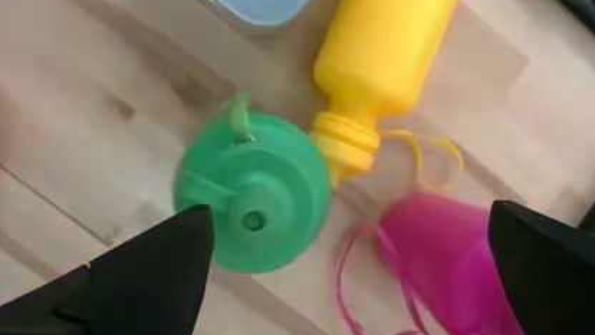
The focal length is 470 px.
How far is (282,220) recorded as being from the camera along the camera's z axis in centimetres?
15.2

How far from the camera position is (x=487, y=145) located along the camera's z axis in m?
0.358

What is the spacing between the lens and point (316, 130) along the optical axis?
0.301m

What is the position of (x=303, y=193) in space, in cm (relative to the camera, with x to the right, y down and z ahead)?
(0.2, 0.9, 16.1)

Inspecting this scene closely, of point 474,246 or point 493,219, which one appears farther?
point 474,246

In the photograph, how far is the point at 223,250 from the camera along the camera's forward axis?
159 mm

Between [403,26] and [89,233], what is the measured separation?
0.253m

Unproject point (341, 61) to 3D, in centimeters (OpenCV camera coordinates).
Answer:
(2.7, -6.6, 28.8)

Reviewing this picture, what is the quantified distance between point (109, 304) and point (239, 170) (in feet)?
0.310

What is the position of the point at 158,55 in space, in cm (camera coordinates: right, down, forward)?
(-9.7, -7.9, 33.2)

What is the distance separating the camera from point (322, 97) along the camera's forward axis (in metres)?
0.344

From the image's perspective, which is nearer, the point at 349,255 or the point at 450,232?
the point at 450,232

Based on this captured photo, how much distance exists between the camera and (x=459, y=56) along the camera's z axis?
35.1 centimetres

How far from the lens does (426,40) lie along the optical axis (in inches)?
11.16

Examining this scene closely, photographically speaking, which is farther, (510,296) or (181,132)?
(181,132)

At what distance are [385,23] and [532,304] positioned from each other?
8.78 inches

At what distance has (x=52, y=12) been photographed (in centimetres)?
32.4

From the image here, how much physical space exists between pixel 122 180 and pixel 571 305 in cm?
30.8

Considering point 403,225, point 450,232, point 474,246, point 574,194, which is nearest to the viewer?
point 474,246

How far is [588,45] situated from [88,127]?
386mm

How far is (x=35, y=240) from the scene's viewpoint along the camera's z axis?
332 mm

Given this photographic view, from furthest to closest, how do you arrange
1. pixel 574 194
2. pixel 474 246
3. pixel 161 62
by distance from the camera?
pixel 574 194 > pixel 161 62 > pixel 474 246

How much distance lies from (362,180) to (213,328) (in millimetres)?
153
